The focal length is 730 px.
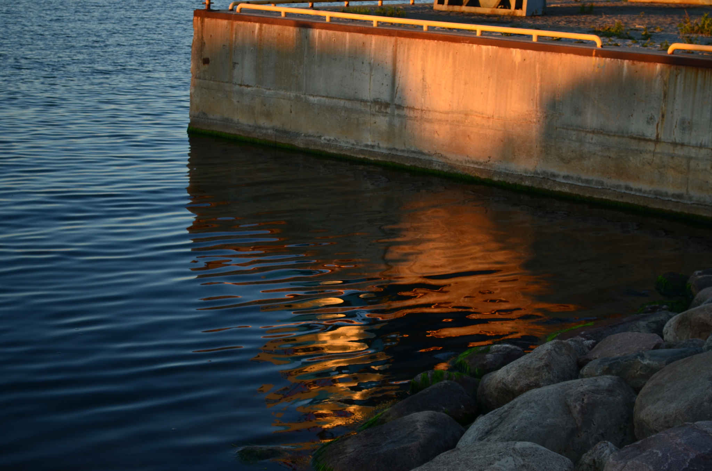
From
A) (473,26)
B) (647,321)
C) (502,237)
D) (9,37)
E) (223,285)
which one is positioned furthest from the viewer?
(9,37)

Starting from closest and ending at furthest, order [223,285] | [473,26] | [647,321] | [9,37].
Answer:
[647,321] → [223,285] → [473,26] → [9,37]

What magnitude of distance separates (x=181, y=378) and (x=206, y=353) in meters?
0.55

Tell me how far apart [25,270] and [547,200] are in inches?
344

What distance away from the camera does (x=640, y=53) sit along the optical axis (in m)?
12.2

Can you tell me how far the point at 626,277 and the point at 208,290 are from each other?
18.0 ft

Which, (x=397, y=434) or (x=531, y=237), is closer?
(x=397, y=434)

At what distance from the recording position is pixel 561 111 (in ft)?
42.5

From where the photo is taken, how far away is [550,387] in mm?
5406

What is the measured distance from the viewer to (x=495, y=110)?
13656 mm

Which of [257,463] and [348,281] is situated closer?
[257,463]

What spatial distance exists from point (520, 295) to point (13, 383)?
18.7 ft

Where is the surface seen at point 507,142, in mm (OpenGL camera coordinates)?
(2833, 1747, -13594)

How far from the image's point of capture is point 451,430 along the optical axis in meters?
5.35

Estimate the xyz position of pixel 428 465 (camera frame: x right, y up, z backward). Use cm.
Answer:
(46, -146, -460)

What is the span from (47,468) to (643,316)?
5.91 m

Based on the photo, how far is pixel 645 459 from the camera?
4137 millimetres

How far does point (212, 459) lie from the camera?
5469mm

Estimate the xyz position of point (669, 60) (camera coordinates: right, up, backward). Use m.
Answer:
(5.09, 2.83, -11.79)

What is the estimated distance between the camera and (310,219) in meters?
11.8

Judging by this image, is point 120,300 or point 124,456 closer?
point 124,456

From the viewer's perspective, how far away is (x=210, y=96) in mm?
17328

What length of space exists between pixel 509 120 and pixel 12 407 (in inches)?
395
